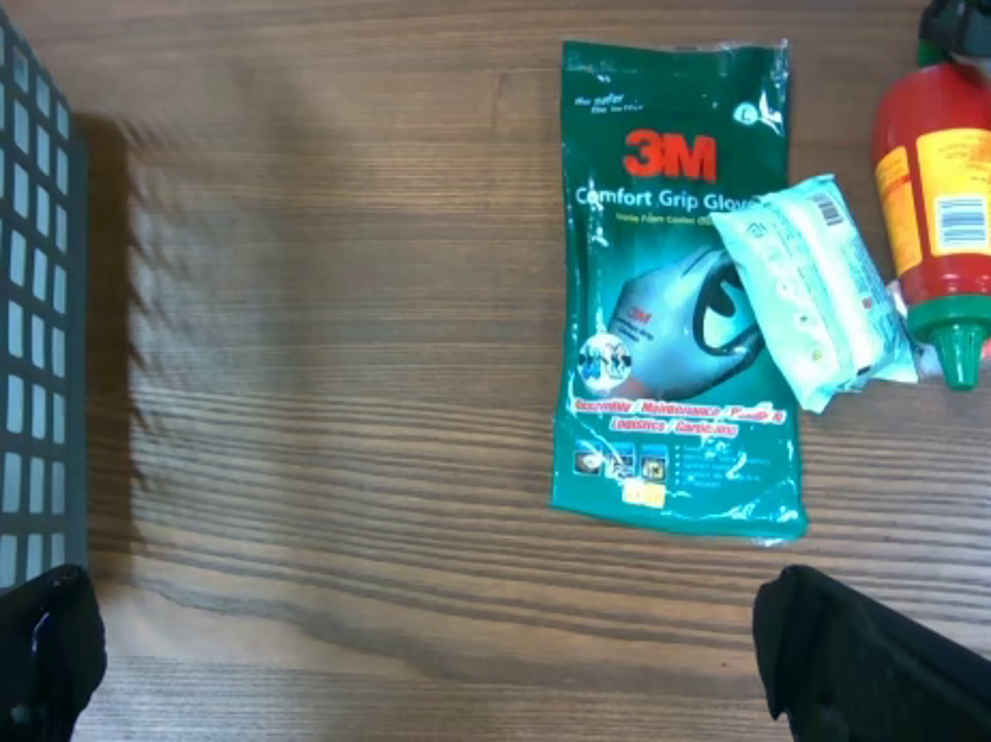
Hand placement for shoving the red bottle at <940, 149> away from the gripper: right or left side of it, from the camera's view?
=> left
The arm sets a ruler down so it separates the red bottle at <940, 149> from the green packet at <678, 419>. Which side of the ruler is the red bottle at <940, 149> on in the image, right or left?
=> right
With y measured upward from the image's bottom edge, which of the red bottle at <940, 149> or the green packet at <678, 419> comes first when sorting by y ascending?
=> the green packet
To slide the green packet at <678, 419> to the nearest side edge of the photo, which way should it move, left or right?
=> right
